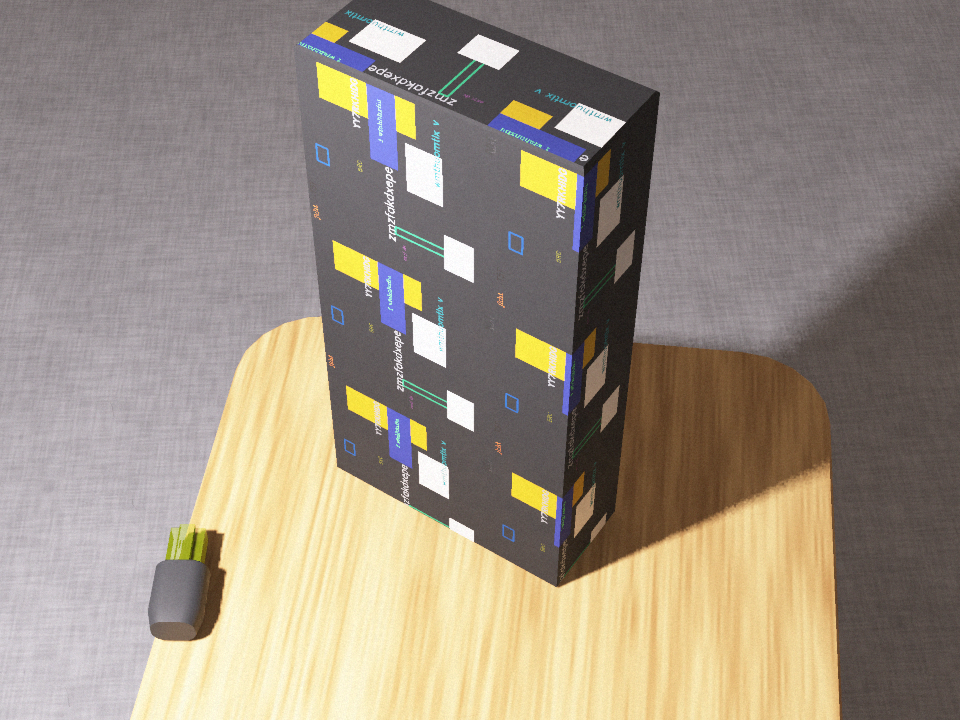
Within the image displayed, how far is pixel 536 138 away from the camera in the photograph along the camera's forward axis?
394 millimetres

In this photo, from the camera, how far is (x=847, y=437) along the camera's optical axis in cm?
83.1

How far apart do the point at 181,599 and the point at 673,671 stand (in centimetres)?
15.8

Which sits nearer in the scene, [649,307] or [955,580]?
[955,580]

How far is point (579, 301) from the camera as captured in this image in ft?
1.386

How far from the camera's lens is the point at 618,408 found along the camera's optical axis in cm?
49.4

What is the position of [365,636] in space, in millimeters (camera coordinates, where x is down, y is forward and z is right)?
(89, 507, -37)

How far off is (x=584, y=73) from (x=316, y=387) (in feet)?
0.680

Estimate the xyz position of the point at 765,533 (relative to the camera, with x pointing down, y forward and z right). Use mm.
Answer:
(59, 535, 97)

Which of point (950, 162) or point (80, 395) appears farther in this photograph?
point (950, 162)

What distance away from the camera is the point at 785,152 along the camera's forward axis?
0.988 metres

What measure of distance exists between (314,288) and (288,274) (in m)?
0.020

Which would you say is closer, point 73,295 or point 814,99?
point 73,295

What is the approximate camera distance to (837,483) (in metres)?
0.810

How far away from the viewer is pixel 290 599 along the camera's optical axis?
0.516 meters

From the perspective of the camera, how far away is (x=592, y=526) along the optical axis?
1.721 feet

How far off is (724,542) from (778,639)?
4.1 centimetres
